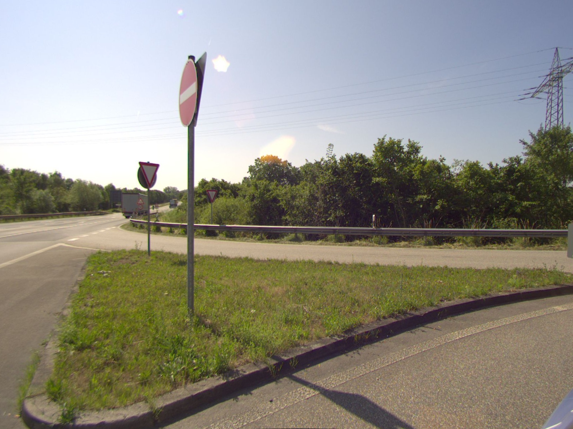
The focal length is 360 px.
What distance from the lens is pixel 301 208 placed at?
81.4ft

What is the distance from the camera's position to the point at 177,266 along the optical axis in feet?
28.5

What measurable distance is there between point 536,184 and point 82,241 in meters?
26.7

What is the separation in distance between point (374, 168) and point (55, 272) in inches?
691

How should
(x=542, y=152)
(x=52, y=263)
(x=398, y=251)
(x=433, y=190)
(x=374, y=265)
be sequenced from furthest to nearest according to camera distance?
(x=542, y=152) > (x=433, y=190) > (x=398, y=251) > (x=52, y=263) > (x=374, y=265)

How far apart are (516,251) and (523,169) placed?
44.8 feet

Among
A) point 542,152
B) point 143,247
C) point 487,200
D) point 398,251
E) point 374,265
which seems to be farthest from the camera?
point 542,152

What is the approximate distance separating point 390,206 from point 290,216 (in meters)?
7.64

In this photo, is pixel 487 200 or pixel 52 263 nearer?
pixel 52 263

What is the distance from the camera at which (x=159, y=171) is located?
11119mm

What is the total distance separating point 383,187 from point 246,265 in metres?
15.4

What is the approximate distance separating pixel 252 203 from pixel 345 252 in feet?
52.1

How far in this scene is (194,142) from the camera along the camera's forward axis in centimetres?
425

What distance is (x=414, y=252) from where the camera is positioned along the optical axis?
41.9 feet

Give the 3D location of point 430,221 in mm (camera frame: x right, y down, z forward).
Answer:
(9271, 446, 22477)

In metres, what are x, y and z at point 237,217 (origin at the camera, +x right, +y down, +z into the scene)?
(-4.59, 0.29, 33.44)

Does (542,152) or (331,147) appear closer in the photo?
(331,147)

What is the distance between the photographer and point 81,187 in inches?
2947

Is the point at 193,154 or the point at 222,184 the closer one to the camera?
the point at 193,154

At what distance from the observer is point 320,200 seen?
25.2 meters

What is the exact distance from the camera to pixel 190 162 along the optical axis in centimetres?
420

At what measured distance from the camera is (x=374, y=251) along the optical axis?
12916mm

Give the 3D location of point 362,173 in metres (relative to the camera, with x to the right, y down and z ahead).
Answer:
(4.93, -2.56, 22.67)
